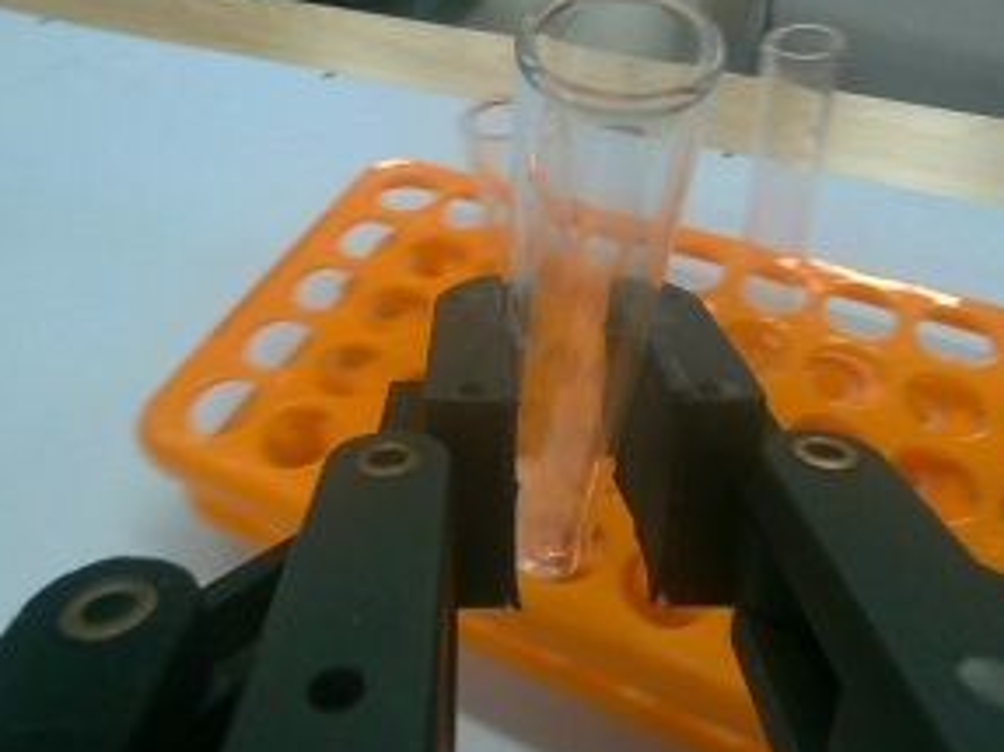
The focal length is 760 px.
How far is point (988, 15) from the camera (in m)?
1.737
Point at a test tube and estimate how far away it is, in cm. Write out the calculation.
Location: (802, 50)
Opposite edges: (758, 136), (824, 148)
Size in the image = √((824 − 758)² + (148 − 136)²) = 67 px
True size ≈ 1.4 cm
Distance from the camera = focal length × true size / size in the image = 760 × 1.4 / 67 = 15.9 cm
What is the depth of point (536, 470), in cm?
9.3
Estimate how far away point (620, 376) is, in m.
0.083
